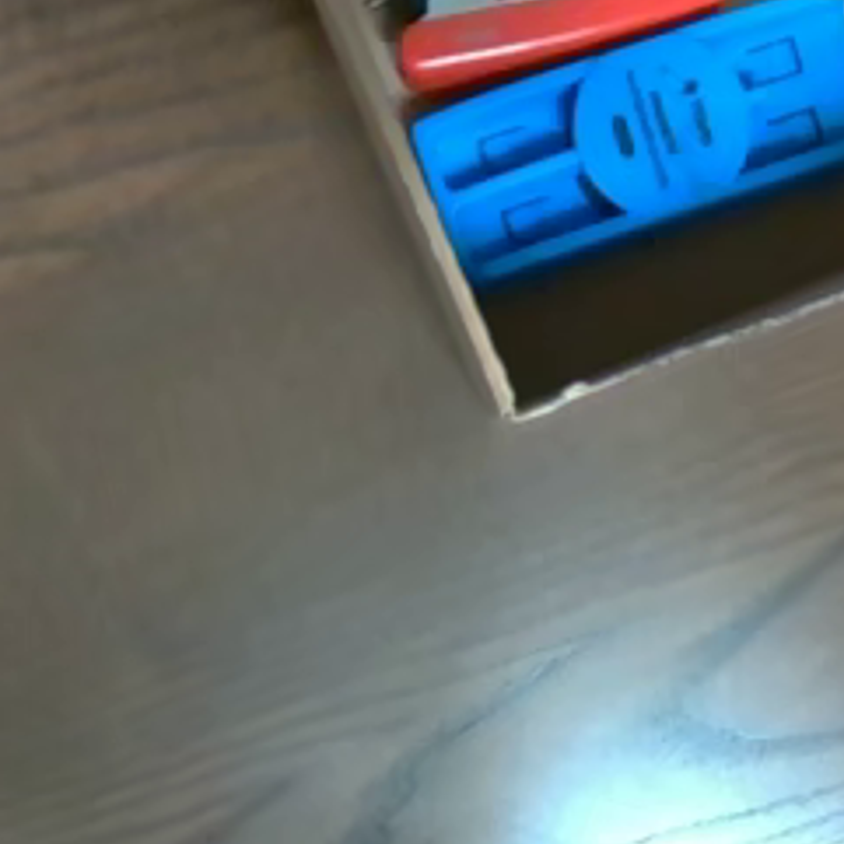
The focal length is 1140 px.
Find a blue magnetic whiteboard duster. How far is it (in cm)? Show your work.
Location: (670, 127)
Endpoints: (622, 49), (679, 215)
Apparent size = √((679 − 622)² + (215 − 49)²) = 176 px
True size ≈ 5.1 cm
Depth = focal length × true size ÷ apparent size = 1140 × 5.1 ÷ 176 = 33.0 cm
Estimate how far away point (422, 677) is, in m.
0.385
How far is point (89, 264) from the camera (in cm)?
35.7
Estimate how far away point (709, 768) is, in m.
0.398
